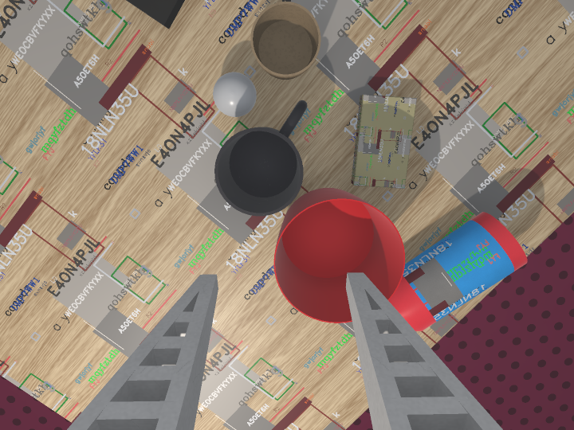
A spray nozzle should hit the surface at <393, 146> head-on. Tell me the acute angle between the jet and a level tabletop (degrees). 90°
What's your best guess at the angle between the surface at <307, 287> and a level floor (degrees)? 86°
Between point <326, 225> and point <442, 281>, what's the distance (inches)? 5 inches
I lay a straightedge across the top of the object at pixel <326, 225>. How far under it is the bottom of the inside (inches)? 4 inches
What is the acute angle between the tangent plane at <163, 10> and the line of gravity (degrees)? 90°
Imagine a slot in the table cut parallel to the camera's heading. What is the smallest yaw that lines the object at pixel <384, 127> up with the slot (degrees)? 7°
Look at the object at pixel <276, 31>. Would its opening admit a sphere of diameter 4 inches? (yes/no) no
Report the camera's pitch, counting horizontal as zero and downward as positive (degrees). 77°
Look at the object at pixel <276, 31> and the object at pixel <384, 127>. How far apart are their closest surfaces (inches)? 2 inches
